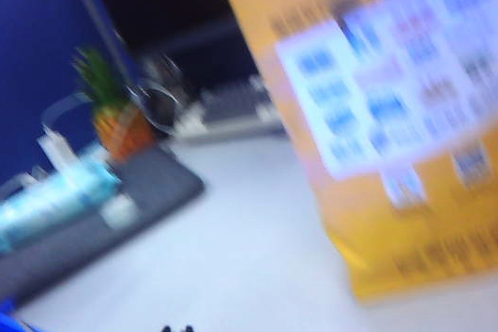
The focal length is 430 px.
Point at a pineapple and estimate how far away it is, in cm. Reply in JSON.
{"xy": [123, 128], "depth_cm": 81.4}
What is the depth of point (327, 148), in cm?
26.4
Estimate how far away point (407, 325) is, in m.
0.290
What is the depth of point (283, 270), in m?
0.391
